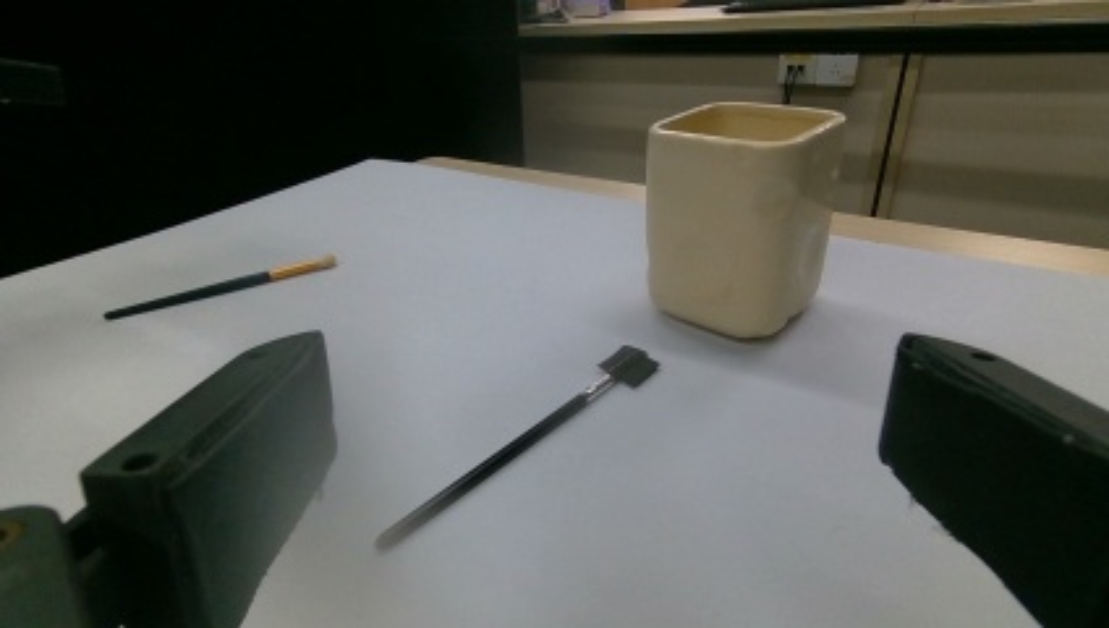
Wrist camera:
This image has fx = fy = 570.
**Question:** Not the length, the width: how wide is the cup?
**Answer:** Roughly 3.9 in.

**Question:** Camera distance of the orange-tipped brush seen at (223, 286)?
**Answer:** Depth: 16.6 in.

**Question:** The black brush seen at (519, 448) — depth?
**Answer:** It's about 10.0 in away.

